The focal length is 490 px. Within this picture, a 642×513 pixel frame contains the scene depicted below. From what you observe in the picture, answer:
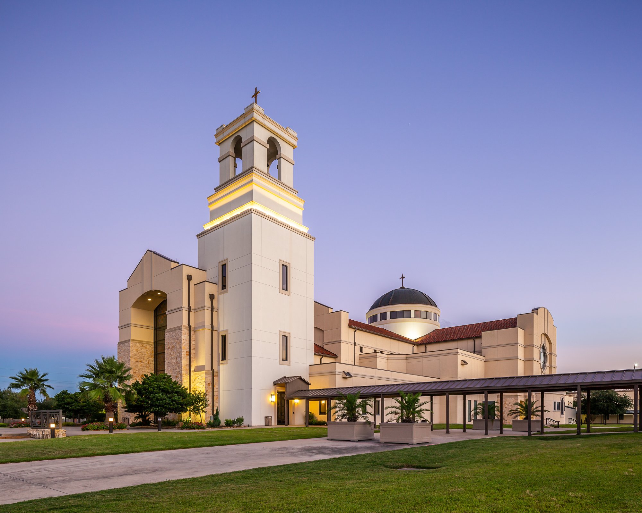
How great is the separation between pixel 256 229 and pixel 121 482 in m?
30.9

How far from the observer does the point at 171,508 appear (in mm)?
8148

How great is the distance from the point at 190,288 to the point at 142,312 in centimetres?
932

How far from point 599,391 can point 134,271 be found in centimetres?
6415

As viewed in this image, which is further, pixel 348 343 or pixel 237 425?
pixel 348 343

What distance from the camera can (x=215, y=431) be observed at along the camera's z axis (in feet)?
104

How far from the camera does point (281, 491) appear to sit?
385 inches

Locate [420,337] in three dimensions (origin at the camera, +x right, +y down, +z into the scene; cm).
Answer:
(1346, 1098, 6631)

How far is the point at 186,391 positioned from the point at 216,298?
8.33 metres

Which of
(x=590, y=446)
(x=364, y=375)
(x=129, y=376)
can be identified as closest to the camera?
(x=590, y=446)

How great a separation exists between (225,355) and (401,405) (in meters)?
23.1

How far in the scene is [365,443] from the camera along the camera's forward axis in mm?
21797

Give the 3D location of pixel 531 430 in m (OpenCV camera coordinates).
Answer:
(14.11, 11.66, 32.66)

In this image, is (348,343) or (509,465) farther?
(348,343)

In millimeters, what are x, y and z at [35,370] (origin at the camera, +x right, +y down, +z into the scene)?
(-24880, 9943, 42500)

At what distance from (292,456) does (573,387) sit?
17705mm

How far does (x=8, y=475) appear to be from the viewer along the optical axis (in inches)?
504

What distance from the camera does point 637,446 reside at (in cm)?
1587

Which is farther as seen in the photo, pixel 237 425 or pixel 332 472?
pixel 237 425

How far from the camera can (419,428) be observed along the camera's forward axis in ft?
68.5

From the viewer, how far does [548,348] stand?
61312mm

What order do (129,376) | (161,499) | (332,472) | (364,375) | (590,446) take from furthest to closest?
(364,375) → (129,376) → (590,446) → (332,472) → (161,499)

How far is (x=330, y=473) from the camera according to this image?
12180mm
